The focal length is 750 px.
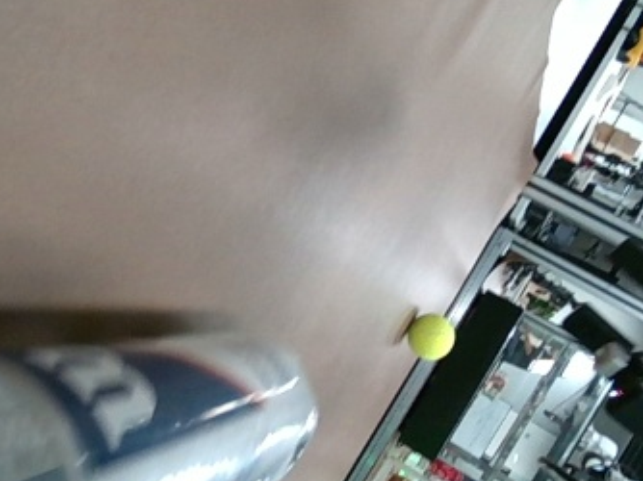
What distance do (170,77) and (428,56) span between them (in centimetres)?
26.9

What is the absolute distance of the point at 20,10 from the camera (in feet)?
0.532

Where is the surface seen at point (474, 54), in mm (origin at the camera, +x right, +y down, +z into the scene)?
(114, -139, 573)

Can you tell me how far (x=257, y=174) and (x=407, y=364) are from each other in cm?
107.9

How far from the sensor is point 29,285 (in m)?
0.216

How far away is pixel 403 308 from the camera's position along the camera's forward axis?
94.3 cm

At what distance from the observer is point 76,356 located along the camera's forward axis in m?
0.196

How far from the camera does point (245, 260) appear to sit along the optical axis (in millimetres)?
367

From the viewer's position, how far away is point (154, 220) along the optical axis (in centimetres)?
26.3

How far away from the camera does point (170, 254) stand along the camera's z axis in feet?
0.946

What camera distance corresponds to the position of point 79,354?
0.200m

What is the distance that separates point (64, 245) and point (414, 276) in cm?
68.5

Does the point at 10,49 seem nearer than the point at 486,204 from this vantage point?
Yes

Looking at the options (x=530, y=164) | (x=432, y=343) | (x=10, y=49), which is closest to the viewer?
(x=10, y=49)

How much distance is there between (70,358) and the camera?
194mm

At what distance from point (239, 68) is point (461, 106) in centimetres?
39.6

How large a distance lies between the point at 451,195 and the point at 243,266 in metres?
0.492

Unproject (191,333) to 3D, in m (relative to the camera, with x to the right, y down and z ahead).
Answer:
(-0.062, 0.044, 0.350)

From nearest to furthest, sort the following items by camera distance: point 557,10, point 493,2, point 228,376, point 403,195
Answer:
point 228,376 < point 493,2 < point 403,195 < point 557,10

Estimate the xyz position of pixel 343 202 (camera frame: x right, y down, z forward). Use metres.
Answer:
(0.013, -0.023, 0.465)

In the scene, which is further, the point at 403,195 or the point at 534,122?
the point at 534,122

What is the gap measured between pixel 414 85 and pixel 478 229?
0.806 metres

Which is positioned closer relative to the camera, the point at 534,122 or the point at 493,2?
the point at 493,2
